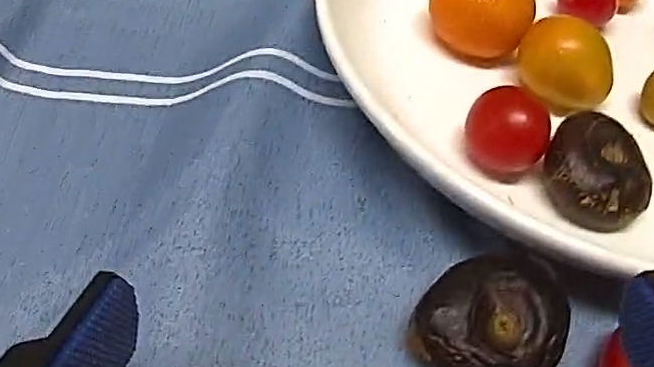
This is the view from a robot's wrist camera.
Query: Choose which is wider in reality, the red tomato near (505,127) or the dark wrinkled fruit near (488,326).
Result: the dark wrinkled fruit
Query: In the image, should the dark wrinkled fruit near (488,326) move up or down to reach the red tomato near (505,127)?
Result: up
Query: For horizontal centring in the photo, must the dark wrinkled fruit near (488,326) travel left or right?
Result: left
